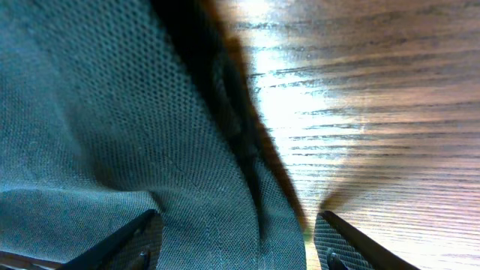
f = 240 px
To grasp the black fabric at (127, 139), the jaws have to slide left.
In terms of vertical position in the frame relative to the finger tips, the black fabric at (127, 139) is further up.
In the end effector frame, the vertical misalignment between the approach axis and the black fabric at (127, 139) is 39 millimetres up.
